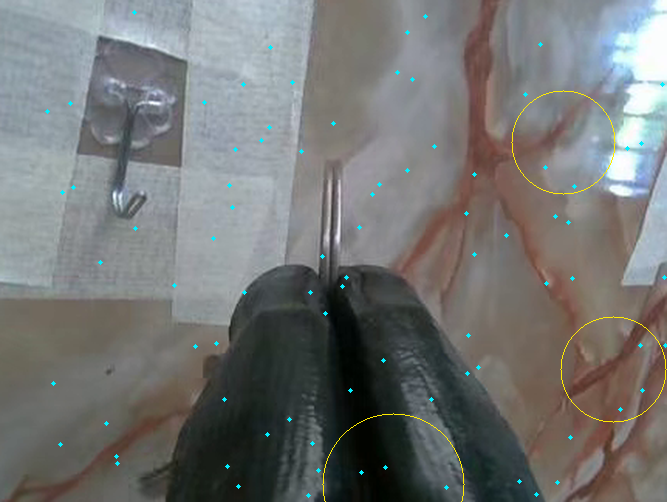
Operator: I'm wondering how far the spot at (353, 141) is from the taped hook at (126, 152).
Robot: 6.2 cm
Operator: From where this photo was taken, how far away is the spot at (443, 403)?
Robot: 6.3 cm
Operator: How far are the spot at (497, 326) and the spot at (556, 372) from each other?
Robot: 6.1 cm
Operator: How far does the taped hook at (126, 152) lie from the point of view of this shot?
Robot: 12.5 cm
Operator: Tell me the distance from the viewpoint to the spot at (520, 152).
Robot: 21.4 cm
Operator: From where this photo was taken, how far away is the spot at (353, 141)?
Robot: 16.4 cm
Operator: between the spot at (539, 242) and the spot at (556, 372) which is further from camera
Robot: The spot at (556, 372)
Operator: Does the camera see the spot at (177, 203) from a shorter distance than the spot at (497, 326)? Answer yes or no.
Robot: Yes
